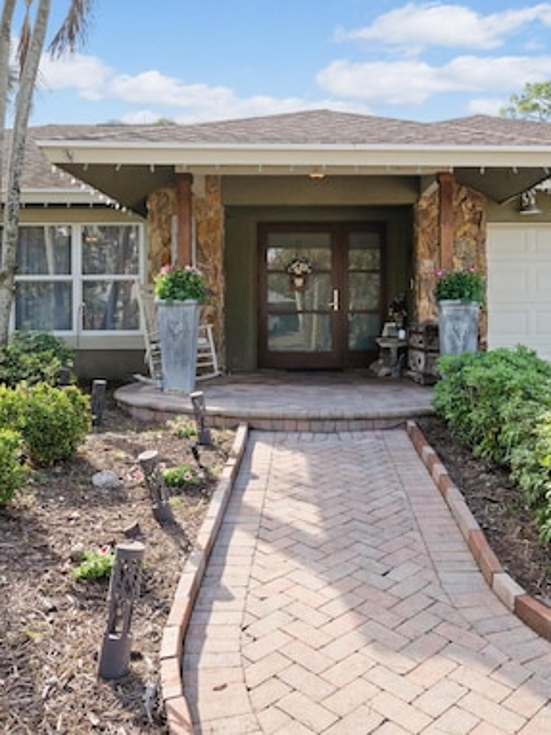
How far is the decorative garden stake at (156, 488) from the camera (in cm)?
352.3
